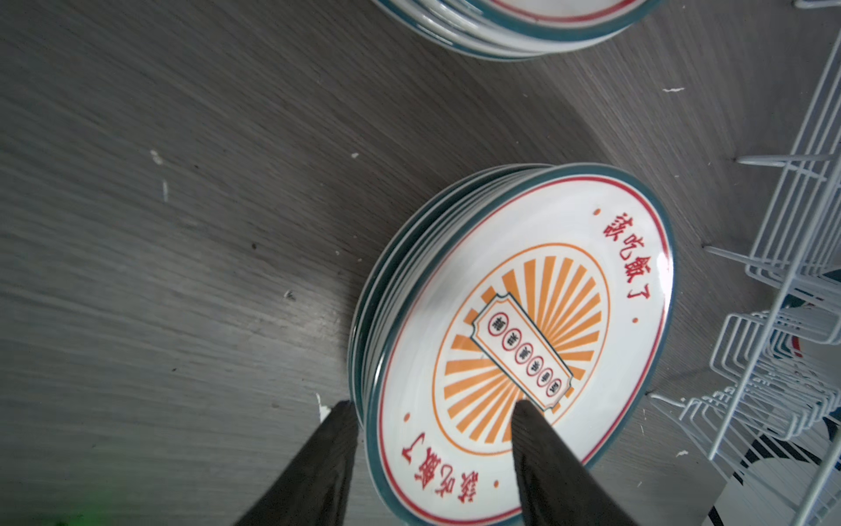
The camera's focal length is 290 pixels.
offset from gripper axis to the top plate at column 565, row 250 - Right: 6.4 cm, up: 2.7 cm.
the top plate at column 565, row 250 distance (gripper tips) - 9.2 cm.
